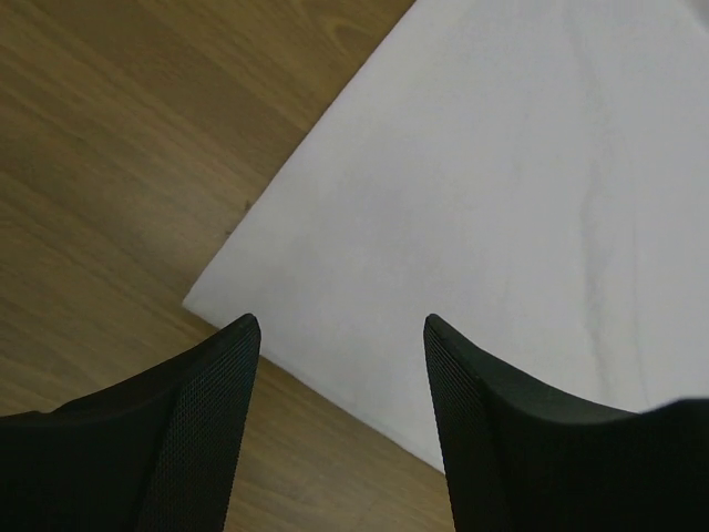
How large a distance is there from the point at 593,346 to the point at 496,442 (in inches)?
9.24

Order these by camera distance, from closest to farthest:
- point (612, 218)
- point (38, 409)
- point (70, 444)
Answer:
point (70, 444) < point (38, 409) < point (612, 218)

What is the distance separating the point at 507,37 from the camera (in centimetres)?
25.9

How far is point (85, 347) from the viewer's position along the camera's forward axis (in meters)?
0.188

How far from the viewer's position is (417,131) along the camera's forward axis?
23.8 centimetres

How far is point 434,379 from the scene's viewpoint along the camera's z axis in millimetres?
128

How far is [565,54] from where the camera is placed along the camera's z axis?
0.890 ft

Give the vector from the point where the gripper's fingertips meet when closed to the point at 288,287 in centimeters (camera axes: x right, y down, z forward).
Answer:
(-2.8, -1.1, 6.5)

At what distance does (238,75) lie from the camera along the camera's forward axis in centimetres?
21.2

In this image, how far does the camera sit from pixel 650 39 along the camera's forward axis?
0.293 m

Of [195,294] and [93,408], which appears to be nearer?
[93,408]

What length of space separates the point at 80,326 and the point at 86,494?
0.154 metres

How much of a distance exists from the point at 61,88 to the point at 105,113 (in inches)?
0.78

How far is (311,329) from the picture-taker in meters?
0.217

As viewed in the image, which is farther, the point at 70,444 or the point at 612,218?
the point at 612,218

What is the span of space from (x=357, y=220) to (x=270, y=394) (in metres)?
0.097

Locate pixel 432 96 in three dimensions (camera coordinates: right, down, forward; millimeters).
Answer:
(42, -98, 242)

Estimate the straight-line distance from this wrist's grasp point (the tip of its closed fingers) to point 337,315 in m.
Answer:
0.072

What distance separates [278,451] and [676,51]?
14.42 inches

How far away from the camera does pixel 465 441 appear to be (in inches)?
3.62

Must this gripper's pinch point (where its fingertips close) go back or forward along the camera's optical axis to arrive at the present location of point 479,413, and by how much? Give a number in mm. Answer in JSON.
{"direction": "back", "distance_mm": 67}

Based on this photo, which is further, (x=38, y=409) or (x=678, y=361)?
(x=678, y=361)

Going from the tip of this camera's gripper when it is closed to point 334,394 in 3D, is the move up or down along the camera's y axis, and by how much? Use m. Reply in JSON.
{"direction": "down", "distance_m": 0.043}

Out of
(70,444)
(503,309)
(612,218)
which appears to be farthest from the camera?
(612,218)

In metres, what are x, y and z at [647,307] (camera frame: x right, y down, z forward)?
(0.192, 0.024, 0.285)

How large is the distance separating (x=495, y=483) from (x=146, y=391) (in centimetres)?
6.6

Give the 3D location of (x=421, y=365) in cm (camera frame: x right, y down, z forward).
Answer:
(3.5, 5.0, 23.4)
